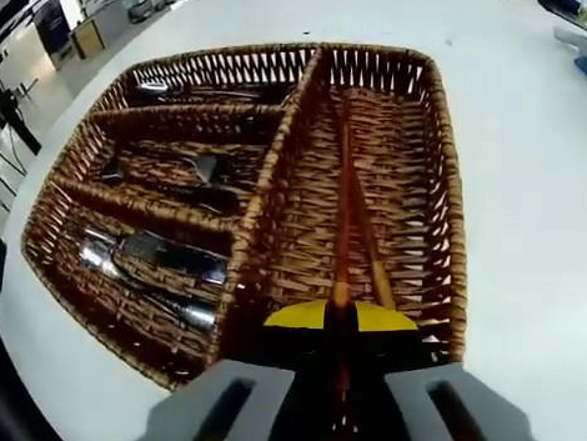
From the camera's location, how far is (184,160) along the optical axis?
20.6cm

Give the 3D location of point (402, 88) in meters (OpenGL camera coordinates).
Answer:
(0.093, 0.115, -0.193)

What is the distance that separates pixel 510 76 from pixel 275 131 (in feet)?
0.98

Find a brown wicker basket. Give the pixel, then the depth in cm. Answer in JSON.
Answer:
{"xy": [447, 206], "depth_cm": 11.0}

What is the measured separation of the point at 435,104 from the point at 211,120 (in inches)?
6.34

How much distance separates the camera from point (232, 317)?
113 mm

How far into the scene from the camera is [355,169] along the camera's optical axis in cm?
17.5

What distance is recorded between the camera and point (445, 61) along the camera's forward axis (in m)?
0.23

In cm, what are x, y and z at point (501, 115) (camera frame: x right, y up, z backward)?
(20.0, 9.7, -18.1)

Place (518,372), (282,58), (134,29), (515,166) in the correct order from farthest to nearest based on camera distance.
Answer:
(134,29) → (282,58) → (515,166) → (518,372)

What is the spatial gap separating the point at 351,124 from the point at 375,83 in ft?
0.17

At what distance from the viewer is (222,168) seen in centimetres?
19.4

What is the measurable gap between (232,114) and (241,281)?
11.6 centimetres

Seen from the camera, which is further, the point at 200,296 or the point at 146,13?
the point at 146,13

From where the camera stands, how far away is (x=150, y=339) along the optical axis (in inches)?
5.82

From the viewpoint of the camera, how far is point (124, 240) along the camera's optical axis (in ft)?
0.59

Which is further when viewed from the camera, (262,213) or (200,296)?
(200,296)

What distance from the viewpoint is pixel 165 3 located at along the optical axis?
3289 mm
